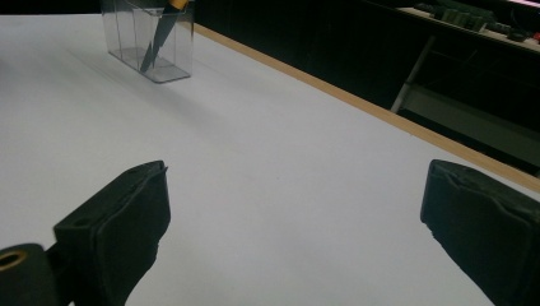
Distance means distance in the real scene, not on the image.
| Distance (the spot at pixel x=454, y=293, the spot at pixel x=330, y=148) | 176 mm |
| how much farther the spot at pixel x=330, y=148 is than the spot at pixel x=127, y=230 | 261 mm |
| nearest pick (the spot at pixel x=119, y=163, the spot at pixel x=390, y=15) | The spot at pixel x=119, y=163 |
| the spot at pixel x=330, y=195 vs the spot at pixel x=322, y=147 nearer camera | The spot at pixel x=330, y=195 |
| depth reading for the spot at pixel x=454, y=293 | 201 mm |
| real distance the spot at pixel x=330, y=195 to the spot at pixel x=390, y=15 | 1026 mm |
